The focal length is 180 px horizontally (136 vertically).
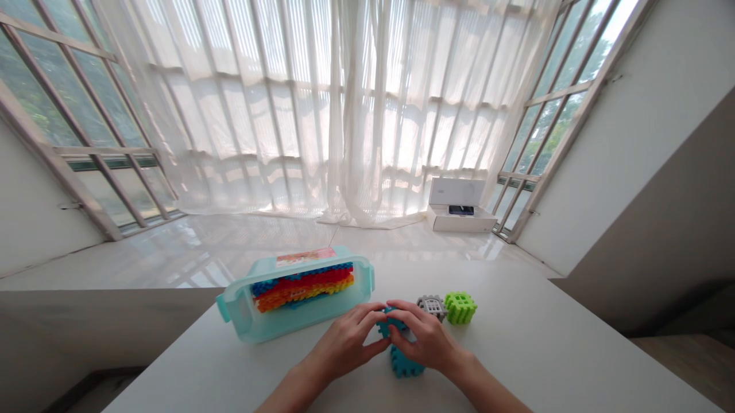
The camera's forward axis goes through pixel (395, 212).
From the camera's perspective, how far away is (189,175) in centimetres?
94.5

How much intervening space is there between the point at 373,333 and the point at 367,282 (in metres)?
0.123

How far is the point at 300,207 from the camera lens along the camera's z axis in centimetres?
110.6

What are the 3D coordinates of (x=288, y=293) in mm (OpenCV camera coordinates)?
(-237, 238, 400)

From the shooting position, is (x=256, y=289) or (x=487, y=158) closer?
(x=256, y=289)

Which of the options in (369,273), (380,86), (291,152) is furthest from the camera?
(291,152)

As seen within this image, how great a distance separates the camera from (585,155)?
0.639 m

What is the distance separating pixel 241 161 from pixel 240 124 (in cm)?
23.5

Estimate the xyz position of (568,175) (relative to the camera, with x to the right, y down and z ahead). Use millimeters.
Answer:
(674, -188, 702)

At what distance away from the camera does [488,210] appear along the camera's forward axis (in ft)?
3.794

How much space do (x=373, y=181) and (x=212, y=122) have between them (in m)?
0.804

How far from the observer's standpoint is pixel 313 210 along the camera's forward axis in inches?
43.25

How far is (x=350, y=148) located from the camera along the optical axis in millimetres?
883

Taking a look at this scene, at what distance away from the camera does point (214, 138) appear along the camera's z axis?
0.859m

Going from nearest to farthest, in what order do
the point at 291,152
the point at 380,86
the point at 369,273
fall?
the point at 369,273, the point at 380,86, the point at 291,152

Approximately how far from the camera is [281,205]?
110.8 centimetres

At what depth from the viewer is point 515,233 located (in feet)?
3.091

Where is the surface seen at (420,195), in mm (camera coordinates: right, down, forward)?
(160, -143, 1141)

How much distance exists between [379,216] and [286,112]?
82.7cm

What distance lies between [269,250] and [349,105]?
1296 millimetres

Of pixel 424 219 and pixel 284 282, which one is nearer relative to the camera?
pixel 284 282

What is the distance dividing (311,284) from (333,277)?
50 mm

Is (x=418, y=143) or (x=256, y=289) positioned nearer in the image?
(x=256, y=289)
